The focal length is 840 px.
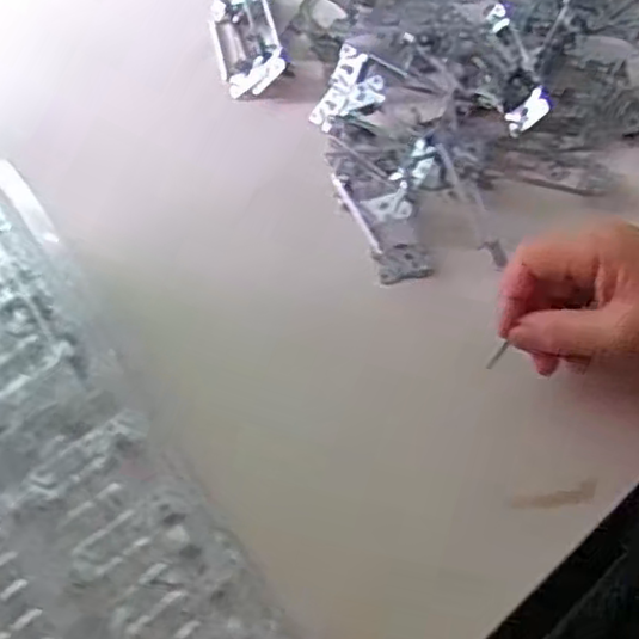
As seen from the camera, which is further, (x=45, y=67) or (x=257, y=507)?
(x=45, y=67)

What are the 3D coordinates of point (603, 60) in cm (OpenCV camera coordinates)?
(20.2, -18.4, 57.0)

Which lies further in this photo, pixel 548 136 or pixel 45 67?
pixel 45 67

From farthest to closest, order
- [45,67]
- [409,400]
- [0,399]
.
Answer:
1. [45,67]
2. [409,400]
3. [0,399]

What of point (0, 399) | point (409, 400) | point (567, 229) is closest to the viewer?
point (0, 399)

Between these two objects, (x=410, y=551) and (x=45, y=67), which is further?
(x=45, y=67)

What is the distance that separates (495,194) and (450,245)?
5.1cm

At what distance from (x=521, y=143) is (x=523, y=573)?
1.029 feet

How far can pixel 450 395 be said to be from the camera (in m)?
0.618

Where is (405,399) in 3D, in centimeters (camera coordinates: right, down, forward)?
(6.4, 5.9, 62.0)

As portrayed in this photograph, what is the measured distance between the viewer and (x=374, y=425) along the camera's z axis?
2.055 ft

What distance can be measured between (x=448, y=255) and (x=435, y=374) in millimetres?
112

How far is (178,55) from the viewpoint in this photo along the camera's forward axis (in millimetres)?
788

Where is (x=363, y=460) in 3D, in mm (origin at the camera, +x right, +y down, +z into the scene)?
(34, 104, 630)

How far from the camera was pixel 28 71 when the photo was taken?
81.4 cm

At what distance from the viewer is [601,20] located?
0.611m

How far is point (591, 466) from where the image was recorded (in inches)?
24.12

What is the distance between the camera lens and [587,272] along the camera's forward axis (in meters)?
0.440

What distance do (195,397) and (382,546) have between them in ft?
0.581

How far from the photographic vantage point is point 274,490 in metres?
0.625

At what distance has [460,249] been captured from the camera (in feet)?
1.768

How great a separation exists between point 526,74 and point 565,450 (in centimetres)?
27.6

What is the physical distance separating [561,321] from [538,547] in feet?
0.792
